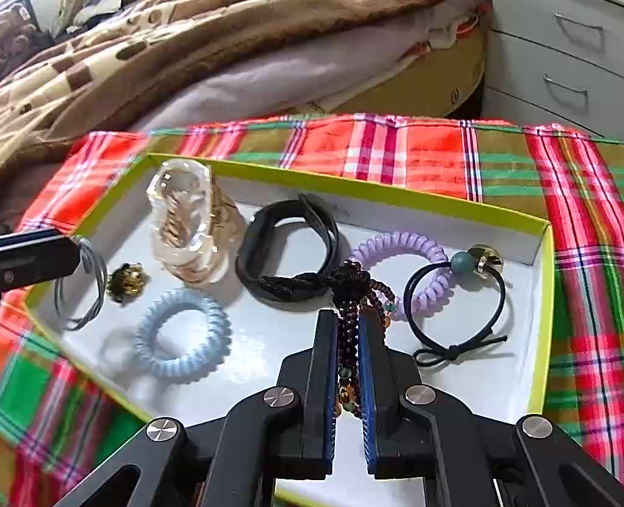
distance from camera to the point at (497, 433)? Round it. 7 cm.
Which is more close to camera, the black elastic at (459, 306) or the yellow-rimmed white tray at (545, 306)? The yellow-rimmed white tray, it seems.
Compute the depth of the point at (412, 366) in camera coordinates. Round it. Roughly 10 cm from the viewpoint.
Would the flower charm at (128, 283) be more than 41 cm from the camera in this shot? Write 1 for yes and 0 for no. 0
